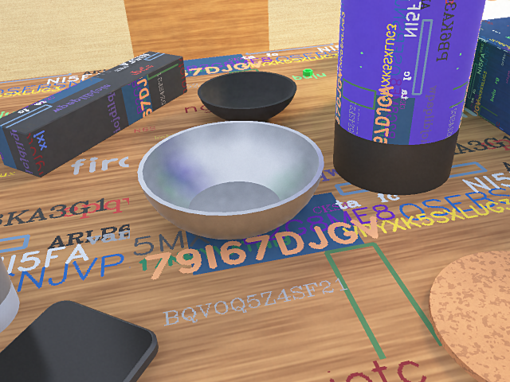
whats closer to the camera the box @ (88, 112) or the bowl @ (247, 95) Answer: box
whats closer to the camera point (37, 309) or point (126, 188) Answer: point (37, 309)
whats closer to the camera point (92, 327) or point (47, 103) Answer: point (92, 327)
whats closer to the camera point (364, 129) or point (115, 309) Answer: point (115, 309)
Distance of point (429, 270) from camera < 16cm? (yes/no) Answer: no
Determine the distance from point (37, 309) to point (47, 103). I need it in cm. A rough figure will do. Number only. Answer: 20
